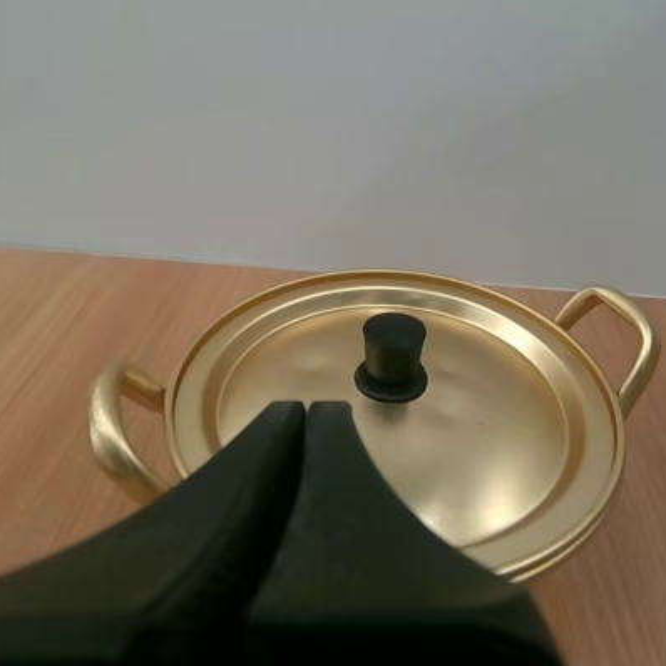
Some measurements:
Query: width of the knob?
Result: I'd say 0.02 m.
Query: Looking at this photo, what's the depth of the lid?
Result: Maybe 0.21 m.
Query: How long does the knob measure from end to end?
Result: Maybe 0.03 m.
